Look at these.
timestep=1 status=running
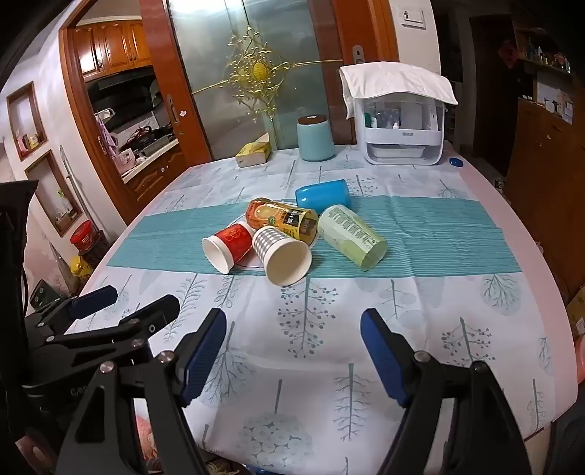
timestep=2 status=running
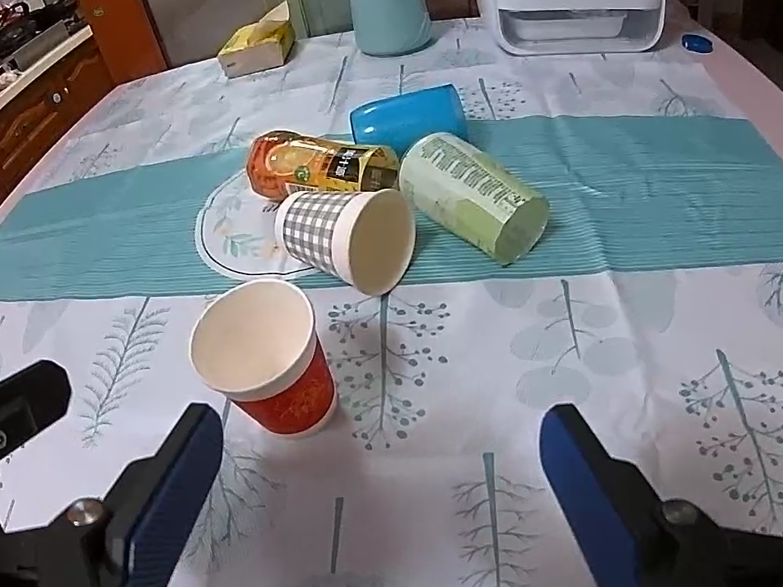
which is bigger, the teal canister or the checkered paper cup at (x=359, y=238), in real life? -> teal canister
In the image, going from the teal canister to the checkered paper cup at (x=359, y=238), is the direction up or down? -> down
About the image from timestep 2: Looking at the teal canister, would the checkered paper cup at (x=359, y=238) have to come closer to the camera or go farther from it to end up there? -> farther
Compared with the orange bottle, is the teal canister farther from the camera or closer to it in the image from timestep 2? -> farther
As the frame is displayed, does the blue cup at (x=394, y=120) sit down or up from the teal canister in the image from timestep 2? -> down
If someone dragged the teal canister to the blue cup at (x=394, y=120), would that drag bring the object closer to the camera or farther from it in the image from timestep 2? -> closer
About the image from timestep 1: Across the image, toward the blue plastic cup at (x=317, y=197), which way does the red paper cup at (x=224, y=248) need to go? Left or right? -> right
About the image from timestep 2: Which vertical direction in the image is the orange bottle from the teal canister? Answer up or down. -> down
